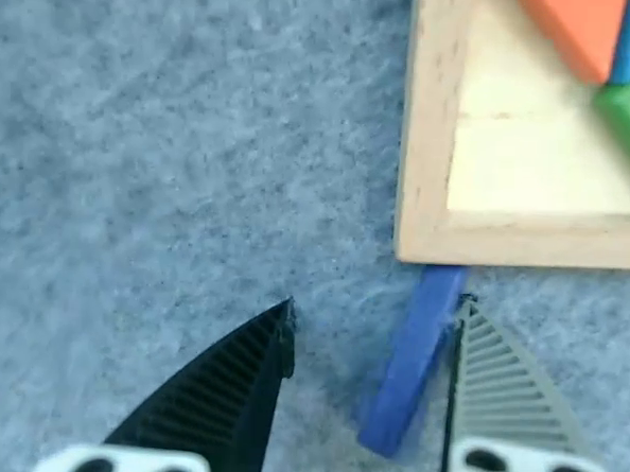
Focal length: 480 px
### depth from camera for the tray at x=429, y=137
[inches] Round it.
4 inches.

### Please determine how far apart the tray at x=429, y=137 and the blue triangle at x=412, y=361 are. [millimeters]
56 millimeters.

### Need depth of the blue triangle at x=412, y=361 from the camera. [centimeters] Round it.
12 centimeters.

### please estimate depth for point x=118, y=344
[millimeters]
127 millimeters.

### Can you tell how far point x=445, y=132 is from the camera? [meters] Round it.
0.10 meters.

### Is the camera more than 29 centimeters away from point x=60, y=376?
No.

